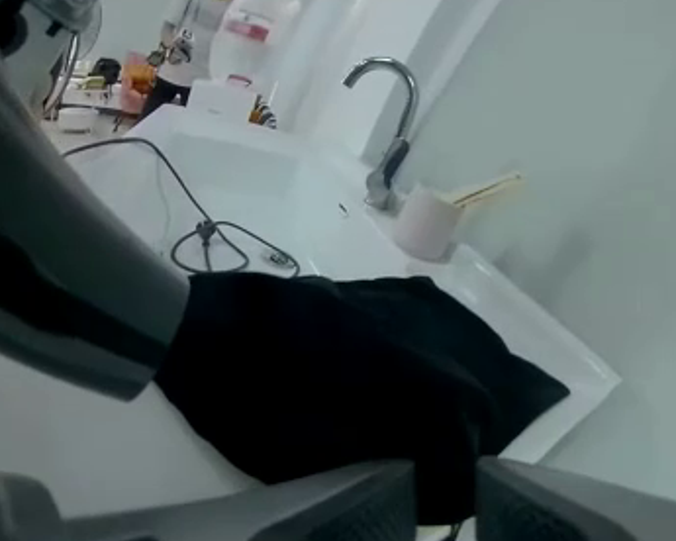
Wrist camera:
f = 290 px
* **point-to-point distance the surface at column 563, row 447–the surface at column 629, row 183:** 439 millimeters
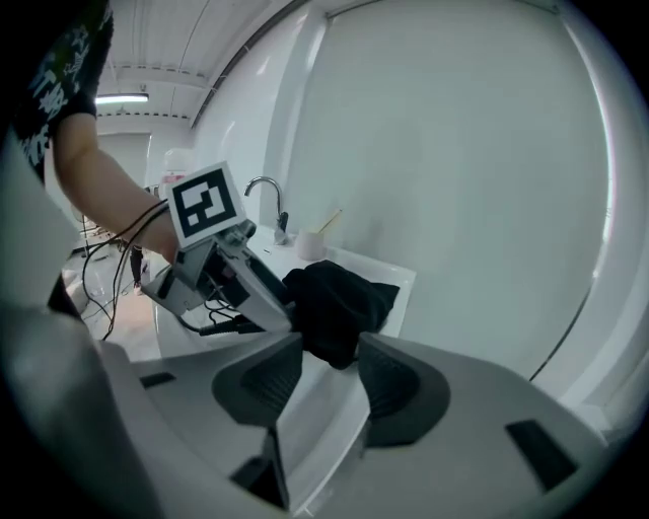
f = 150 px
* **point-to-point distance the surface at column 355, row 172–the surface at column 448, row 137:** 365 millimeters
